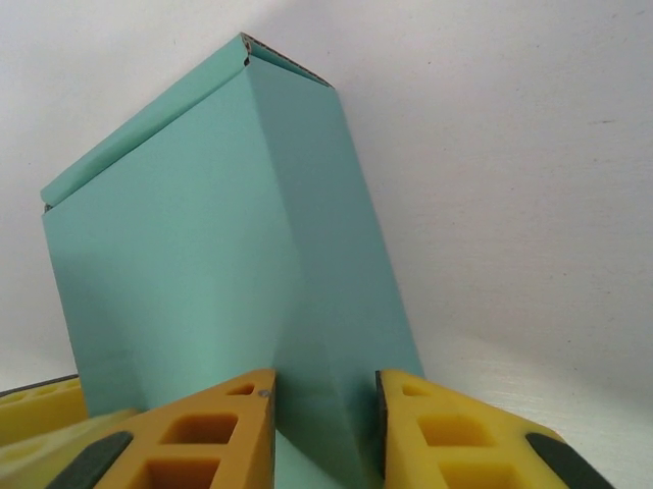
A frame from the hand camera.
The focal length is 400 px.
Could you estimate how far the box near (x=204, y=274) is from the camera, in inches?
4.0 inches
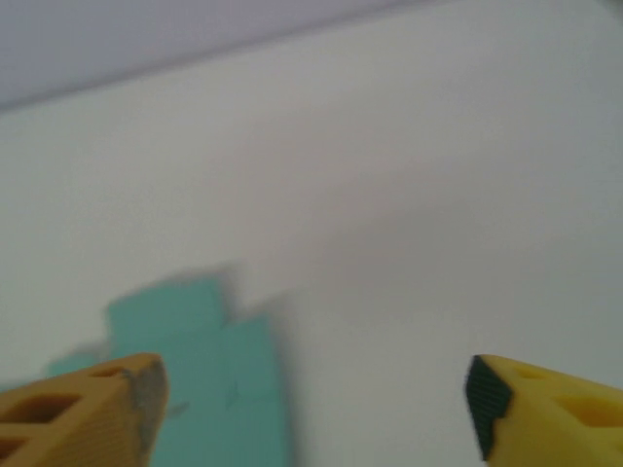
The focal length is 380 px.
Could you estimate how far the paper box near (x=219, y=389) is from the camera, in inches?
10.2 inches
